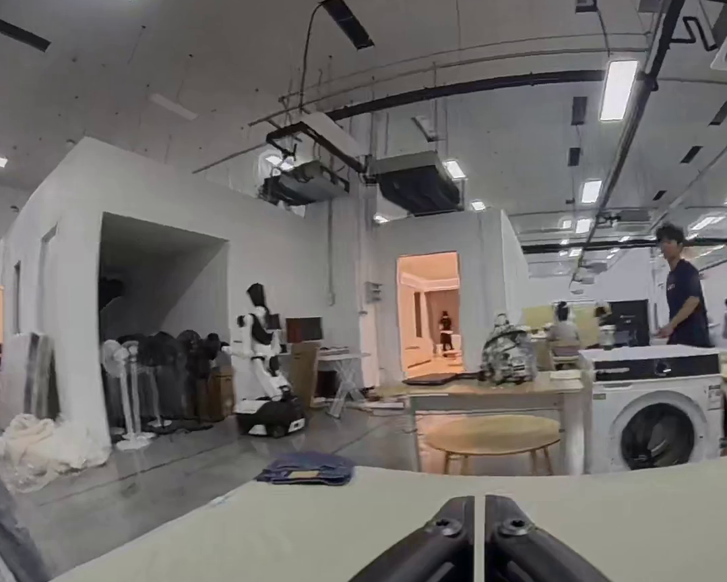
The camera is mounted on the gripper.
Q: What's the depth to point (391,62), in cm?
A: 562.9 centimeters
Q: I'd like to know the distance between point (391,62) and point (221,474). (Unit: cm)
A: 602.0 centimeters
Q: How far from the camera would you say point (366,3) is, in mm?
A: 4368 millimeters
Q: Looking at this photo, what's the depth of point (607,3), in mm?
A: 3534 millimeters
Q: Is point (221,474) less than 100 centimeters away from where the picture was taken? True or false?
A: False
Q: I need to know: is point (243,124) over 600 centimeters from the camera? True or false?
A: True
